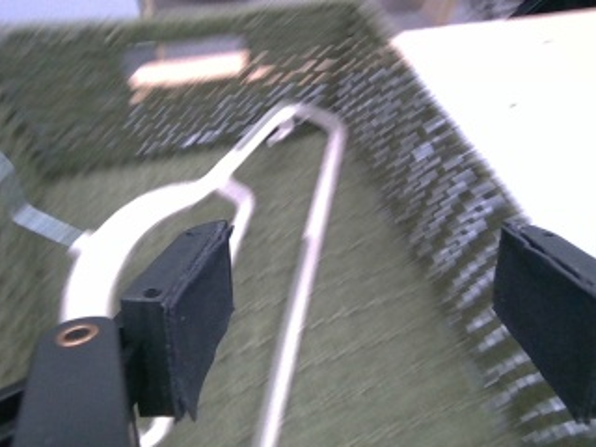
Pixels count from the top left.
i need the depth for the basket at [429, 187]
10.2 inches
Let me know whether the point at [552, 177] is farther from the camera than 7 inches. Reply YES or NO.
YES
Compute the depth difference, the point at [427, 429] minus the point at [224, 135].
-4.6 inches
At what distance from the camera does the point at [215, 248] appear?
3.5 inches
